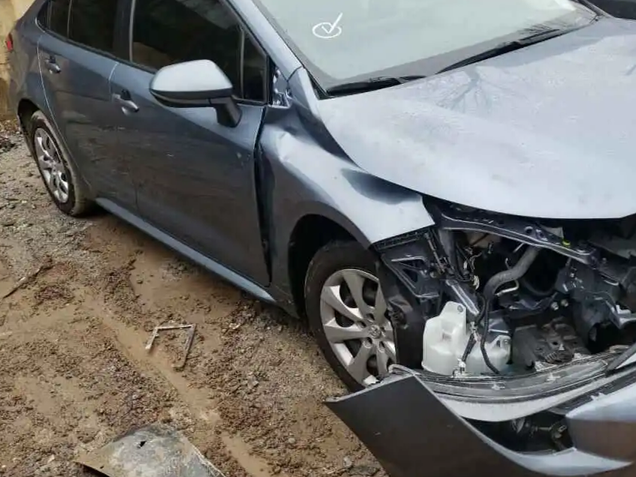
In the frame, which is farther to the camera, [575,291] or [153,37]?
[153,37]

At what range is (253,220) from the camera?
10.1ft

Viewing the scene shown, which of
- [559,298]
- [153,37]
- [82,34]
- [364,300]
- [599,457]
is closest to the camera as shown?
[599,457]

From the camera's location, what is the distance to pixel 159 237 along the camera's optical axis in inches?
157

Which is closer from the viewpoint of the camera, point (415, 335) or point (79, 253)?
point (415, 335)

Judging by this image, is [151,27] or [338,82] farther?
[151,27]

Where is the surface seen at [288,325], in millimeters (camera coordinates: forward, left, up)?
(3620, 137, -411)

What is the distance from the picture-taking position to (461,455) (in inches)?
75.3

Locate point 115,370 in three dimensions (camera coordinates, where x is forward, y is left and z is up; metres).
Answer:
(3.57, 0.92, -0.60)

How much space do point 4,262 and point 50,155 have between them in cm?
76

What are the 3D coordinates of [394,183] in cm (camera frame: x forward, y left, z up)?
(235, -24, 17)

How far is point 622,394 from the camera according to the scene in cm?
186

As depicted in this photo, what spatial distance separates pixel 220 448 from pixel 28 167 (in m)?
4.22

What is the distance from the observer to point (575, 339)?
2208mm

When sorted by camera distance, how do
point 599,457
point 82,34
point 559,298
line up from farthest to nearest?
point 82,34
point 559,298
point 599,457

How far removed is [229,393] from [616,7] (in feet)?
13.0

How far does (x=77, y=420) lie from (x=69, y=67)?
196 centimetres

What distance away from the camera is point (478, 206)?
214cm

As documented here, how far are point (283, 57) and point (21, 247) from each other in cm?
285

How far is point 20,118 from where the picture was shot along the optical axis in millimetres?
5272

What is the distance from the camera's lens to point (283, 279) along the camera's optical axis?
3.08 m

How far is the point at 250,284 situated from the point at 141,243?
1671 millimetres

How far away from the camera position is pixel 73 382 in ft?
11.6
